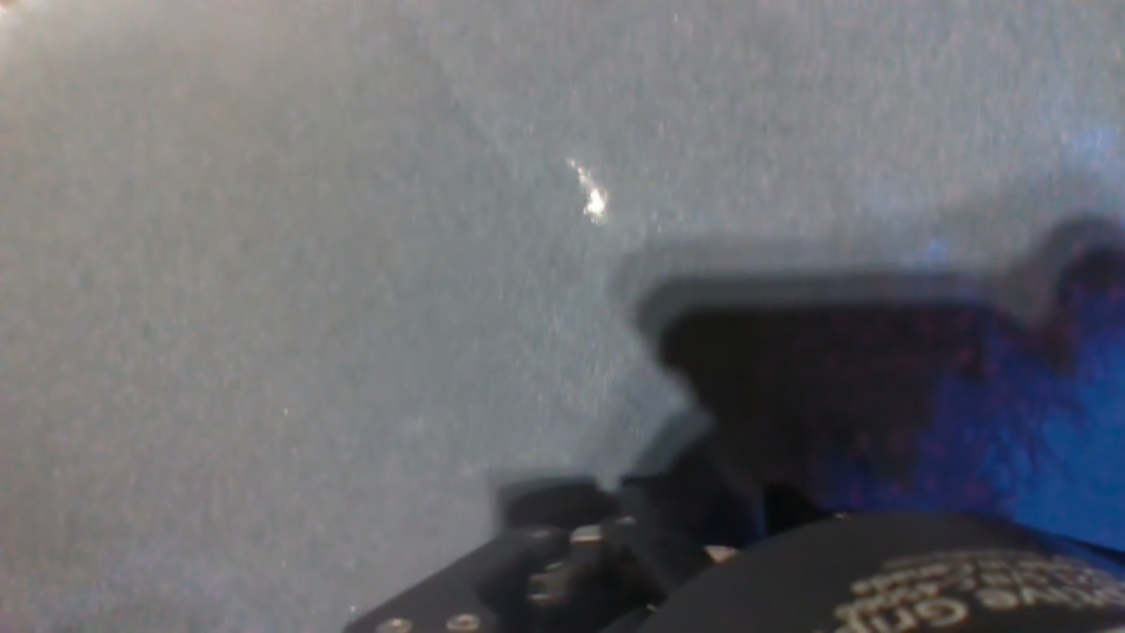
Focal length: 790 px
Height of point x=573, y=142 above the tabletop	0.0 cm
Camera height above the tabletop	22.3 cm
